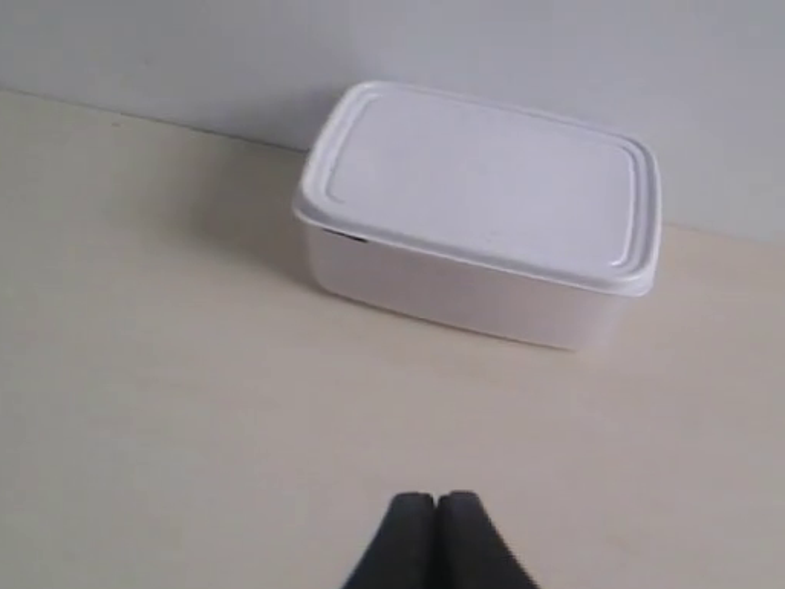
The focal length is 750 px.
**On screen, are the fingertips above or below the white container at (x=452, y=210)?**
below

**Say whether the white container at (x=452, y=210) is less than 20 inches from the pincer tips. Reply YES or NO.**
YES

